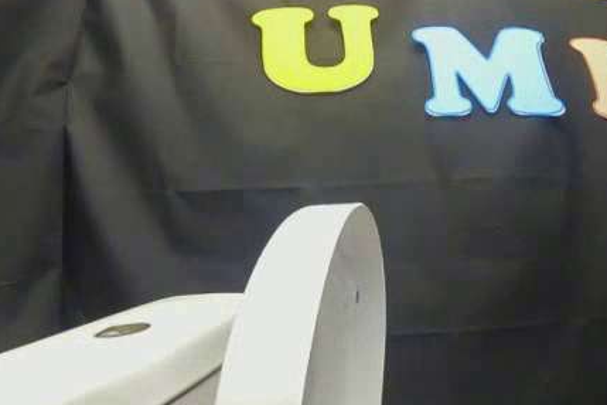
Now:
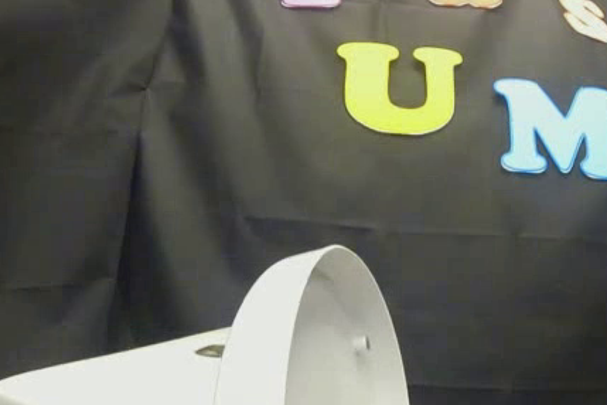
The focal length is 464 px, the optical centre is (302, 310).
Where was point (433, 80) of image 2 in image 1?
[351, 36]
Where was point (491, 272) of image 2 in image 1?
[427, 219]
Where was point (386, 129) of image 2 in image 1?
[308, 89]
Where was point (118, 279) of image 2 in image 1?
[63, 269]
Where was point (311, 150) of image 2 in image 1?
[234, 120]
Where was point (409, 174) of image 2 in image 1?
[334, 131]
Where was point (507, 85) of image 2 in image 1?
[425, 33]
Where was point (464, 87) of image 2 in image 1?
[383, 39]
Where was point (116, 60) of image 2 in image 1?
[34, 59]
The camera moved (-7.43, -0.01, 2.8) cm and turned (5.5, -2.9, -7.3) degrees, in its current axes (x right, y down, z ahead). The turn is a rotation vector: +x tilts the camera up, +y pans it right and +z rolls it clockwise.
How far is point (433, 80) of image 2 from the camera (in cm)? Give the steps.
Match in image 1: (351, 36)
Lens distortion: too large to triangulate
Estimated depth ≈ 108.4 cm
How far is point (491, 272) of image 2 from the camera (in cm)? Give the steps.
Match in image 1: (427, 219)
Lens distortion: too large to triangulate
Estimated depth ≈ 103.5 cm
